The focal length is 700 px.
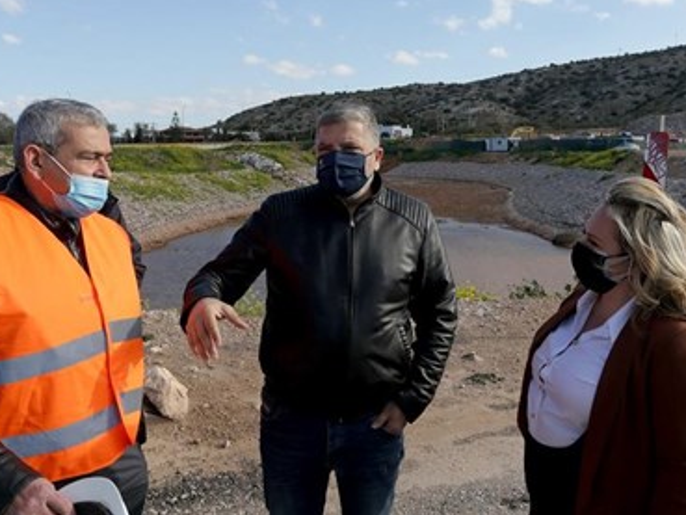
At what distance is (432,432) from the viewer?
17.7ft

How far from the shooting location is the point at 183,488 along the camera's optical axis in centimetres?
449

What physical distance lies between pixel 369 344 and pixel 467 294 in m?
7.94

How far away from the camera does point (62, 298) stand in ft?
7.25

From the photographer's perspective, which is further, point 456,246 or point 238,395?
point 456,246

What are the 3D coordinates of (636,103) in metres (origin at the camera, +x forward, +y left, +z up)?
(72.83, -30.85, 16.18)

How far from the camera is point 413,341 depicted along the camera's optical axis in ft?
9.97

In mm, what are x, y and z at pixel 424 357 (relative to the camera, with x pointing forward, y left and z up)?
(2920, -344, -421)

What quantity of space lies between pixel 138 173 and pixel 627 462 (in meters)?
37.2

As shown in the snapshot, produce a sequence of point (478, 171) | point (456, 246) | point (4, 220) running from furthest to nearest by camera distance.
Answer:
point (478, 171) → point (456, 246) → point (4, 220)

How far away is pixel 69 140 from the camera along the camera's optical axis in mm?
2325

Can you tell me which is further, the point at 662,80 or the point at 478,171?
the point at 662,80

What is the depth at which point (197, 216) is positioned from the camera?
33.1 meters

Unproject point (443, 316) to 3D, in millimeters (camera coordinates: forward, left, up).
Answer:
(2986, -432, -255)

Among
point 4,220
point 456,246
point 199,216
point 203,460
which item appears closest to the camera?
point 4,220

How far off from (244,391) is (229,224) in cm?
2717

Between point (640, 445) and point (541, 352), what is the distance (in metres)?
0.58

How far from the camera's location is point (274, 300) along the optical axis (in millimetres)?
2860

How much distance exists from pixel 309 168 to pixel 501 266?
33.9 meters

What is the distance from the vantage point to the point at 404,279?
2.85 meters

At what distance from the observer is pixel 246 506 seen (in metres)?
4.27

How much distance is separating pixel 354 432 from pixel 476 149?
53.5m
